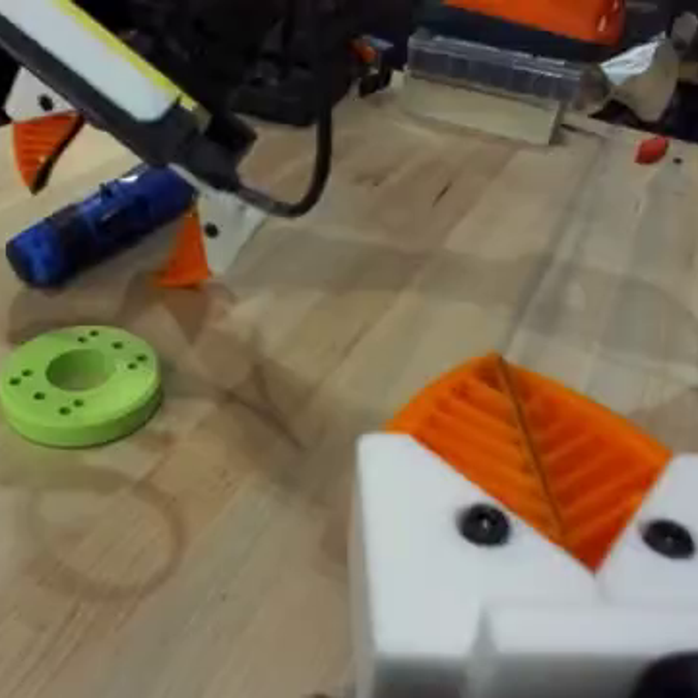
Q1. With the gripper opened to 0.1 metres, will the green disc fit between the fingers? Yes or no?
A1. Yes.

Q2. Looking at this photo, what's the depth of the green disc (m)? Just the number.
A2. 0.385

